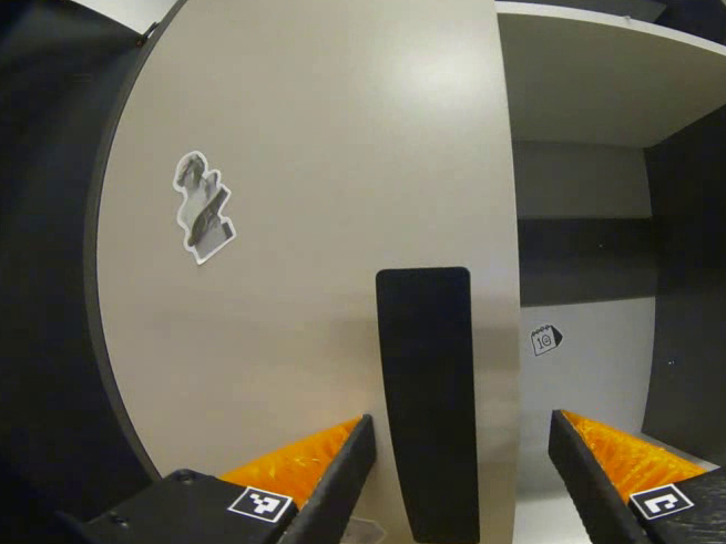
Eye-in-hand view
What's the distance between the spot at <697, 188> and the spot at <374, 522>?
a: 0.205 m
b: 0.302 m
c: 0.444 m
c
When you look at this picture and think about how far things are from the camera, which would you say is nearer, the spot at <184, 288> or the spot at <697, 188>?
a: the spot at <697, 188>
b: the spot at <184, 288>
b
Between the spot at <269, 493> and the spot at <339, 77>, which is at greater depth?
a: the spot at <339, 77>
b: the spot at <269, 493>
a
How much distance lies between the spot at <692, 187> and the spot at <269, 493>, point to point?
a: 0.453 m
b: 0.112 m
c: 0.225 m
a
0.05 m: is the spot at <570, 461> farther than that from the camera?
a: No
b: Yes
b
Who is nearer to the camera, the spot at <692, 187> or the spot at <374, 522>?
a: the spot at <374, 522>
b: the spot at <692, 187>
a
